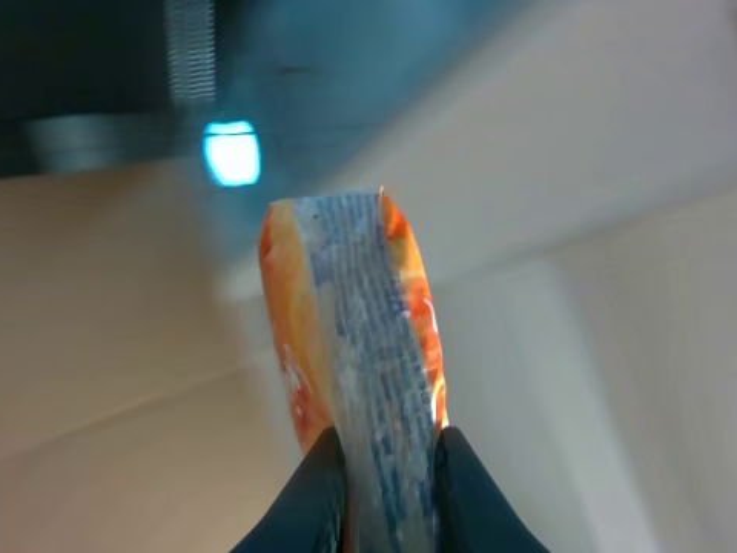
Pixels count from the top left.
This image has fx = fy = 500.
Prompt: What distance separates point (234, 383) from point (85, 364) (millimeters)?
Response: 224

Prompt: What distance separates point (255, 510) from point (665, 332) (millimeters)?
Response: 804

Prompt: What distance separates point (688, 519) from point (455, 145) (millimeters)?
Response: 972

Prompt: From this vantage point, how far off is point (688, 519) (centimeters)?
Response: 100.6

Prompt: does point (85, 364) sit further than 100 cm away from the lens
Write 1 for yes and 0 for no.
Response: 0

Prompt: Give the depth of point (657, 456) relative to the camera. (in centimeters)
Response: 104.2

